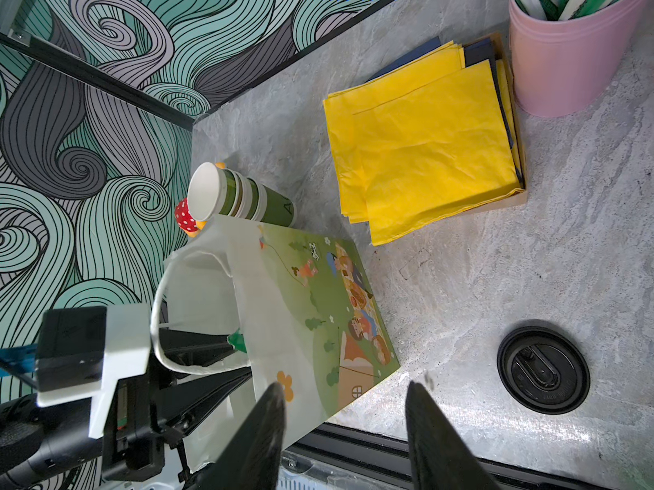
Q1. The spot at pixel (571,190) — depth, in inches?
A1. about 12.7 inches

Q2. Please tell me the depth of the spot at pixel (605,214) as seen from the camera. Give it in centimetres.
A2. about 30.3 centimetres

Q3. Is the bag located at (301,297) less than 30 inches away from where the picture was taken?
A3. yes

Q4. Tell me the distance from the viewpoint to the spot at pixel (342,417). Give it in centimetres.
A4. about 47.4 centimetres

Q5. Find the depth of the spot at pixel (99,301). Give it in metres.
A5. about 0.690 metres

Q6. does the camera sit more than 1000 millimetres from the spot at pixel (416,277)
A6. no

